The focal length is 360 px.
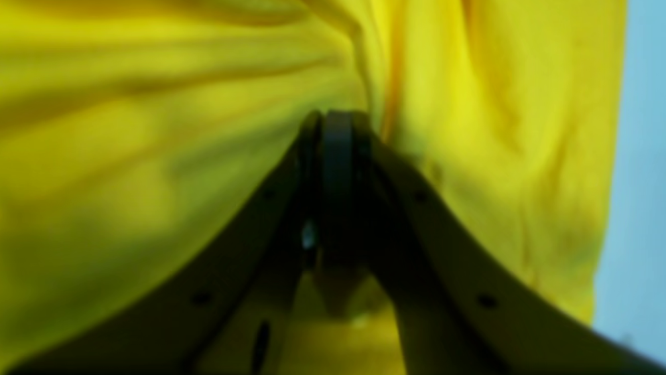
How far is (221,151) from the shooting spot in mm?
119

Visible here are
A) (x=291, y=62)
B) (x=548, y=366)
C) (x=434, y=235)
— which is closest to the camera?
(x=548, y=366)

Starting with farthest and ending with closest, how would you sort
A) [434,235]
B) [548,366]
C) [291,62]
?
[291,62], [434,235], [548,366]

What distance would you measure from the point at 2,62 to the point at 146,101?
0.050m

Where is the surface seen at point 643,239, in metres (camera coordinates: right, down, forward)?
(0.108, 0.018, 0.123)

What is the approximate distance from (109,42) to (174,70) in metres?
0.025

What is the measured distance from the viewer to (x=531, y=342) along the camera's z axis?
50 millimetres

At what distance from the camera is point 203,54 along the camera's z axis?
11.5 cm

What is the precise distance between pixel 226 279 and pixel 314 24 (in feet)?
0.283

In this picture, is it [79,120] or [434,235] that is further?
[79,120]

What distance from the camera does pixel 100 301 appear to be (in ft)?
0.404

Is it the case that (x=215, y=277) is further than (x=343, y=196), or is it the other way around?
(x=343, y=196)

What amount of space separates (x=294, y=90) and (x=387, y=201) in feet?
0.178

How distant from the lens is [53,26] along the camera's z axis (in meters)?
0.121

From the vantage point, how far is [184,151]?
0.118m

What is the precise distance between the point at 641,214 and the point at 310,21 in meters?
0.130

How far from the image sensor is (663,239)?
12.2cm

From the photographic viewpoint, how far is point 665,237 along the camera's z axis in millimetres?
122

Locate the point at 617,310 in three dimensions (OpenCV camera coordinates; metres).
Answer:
(0.102, 0.044, 0.129)

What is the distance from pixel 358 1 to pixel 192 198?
8.2 cm

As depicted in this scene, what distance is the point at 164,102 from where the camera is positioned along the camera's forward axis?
0.117m

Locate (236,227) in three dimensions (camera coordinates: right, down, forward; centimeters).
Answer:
(-2.0, 0.8, 7.6)
